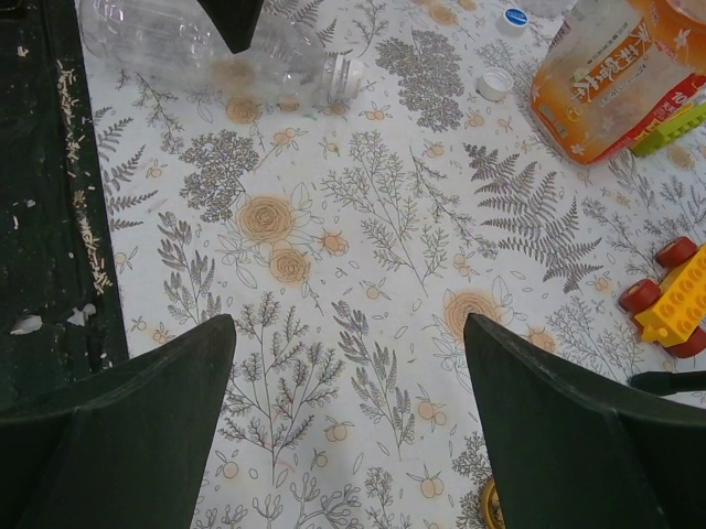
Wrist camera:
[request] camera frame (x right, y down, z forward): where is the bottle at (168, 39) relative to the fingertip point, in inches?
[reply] (-6.4, -8.8, 9.1)
